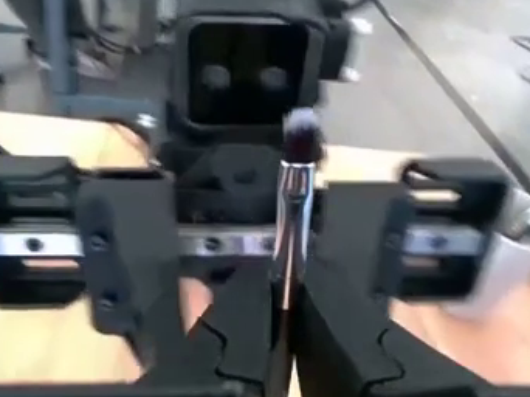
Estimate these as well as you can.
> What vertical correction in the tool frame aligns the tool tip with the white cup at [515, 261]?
down 13.6 centimetres
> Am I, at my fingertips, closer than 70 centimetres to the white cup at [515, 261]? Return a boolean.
true
